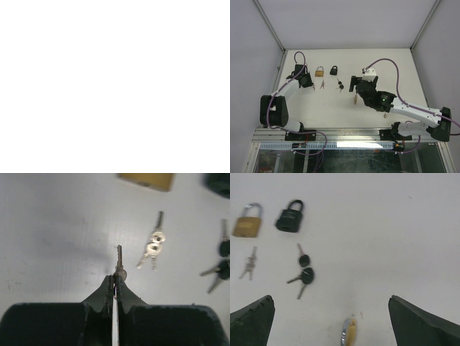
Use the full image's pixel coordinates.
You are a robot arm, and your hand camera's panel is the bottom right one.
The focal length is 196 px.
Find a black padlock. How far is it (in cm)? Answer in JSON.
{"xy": [290, 218], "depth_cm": 45.0}
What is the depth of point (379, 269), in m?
0.397
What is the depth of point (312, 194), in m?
0.498
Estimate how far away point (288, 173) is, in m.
0.541
